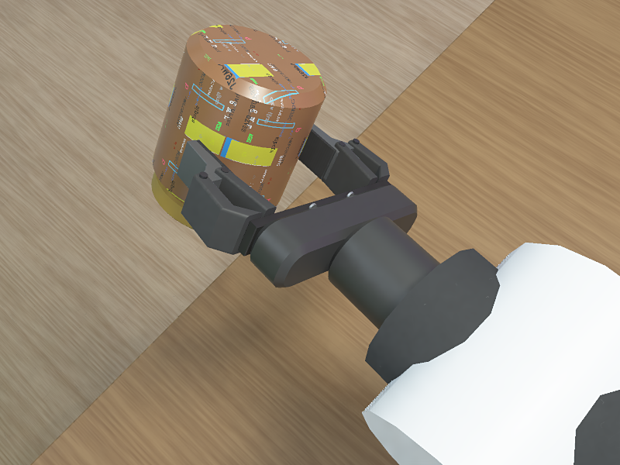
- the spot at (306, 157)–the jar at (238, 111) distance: 3.6 inches
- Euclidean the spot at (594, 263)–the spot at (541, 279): 1.0 inches
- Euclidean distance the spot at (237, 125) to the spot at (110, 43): 57.9 inches
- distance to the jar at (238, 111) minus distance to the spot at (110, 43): -52.9 inches
